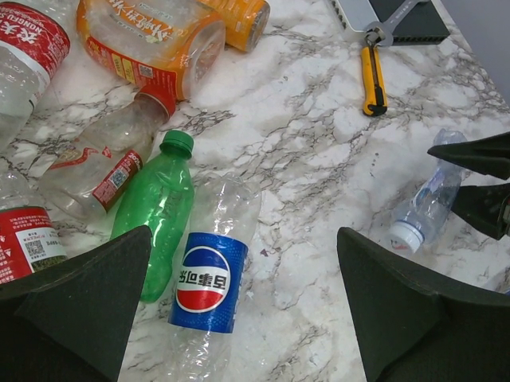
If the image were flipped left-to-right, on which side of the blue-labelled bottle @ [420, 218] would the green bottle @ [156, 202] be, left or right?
Right.

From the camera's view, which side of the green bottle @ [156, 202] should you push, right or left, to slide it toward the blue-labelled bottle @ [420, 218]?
Left.

